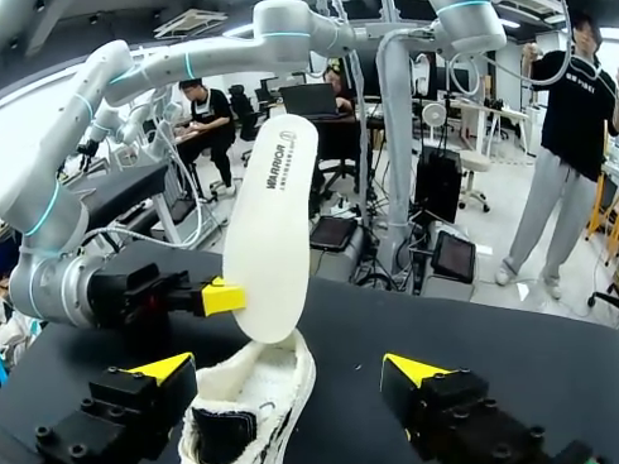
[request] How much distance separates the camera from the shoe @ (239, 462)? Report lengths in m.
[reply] 0.151 m.
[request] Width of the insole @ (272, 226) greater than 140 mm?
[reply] No.
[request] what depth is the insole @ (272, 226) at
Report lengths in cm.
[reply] 24.2 cm.
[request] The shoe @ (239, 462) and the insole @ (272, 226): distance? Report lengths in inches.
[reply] 7.9 in.
